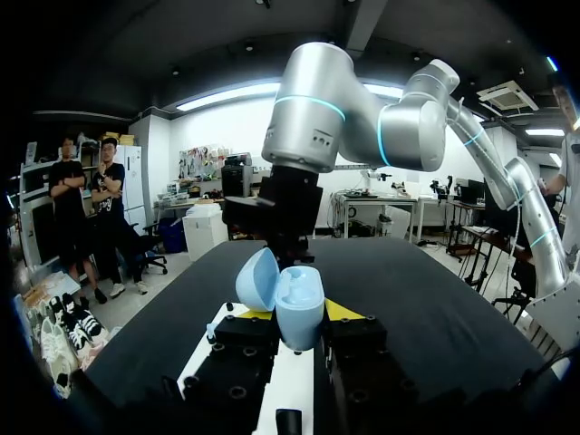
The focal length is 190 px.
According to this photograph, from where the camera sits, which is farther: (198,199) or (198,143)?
(198,143)

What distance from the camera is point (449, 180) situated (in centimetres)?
231.6

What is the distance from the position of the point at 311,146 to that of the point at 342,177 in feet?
9.542

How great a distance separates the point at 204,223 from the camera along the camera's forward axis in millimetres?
1978

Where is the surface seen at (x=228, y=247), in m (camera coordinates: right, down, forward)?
(-0.252, 0.066, 0.614)

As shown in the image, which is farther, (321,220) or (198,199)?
(321,220)

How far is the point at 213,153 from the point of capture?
294.0 cm

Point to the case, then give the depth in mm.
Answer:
[298,308], 87 mm

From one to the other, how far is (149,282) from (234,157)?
2097mm

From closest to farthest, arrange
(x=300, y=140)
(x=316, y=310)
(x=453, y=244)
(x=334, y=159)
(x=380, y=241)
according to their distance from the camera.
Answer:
1. (x=316, y=310)
2. (x=300, y=140)
3. (x=334, y=159)
4. (x=380, y=241)
5. (x=453, y=244)

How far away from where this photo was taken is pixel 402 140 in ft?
0.641

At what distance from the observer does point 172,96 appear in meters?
2.160

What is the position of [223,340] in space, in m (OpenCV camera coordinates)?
(-0.037, 0.051, 0.071)

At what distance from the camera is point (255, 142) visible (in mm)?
2901

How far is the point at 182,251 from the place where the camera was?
255.8 cm

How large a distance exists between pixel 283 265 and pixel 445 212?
12.887 ft

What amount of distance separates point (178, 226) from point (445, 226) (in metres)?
4.754

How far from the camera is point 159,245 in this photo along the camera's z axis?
2525mm
